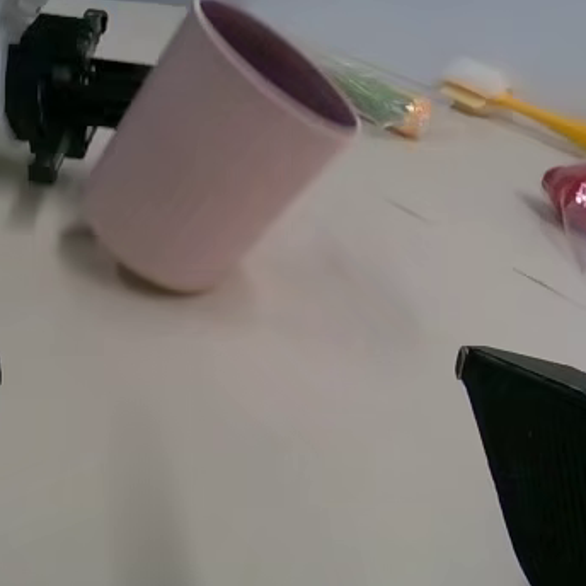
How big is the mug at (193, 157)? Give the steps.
True size ≈ 11.3 cm
Edge pixels: (111, 250), (292, 47)
Apparent size = √((292 - 111)² + (250 - 47)²) = 272 px
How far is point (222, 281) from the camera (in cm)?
30.5
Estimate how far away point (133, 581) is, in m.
0.170
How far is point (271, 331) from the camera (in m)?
0.279
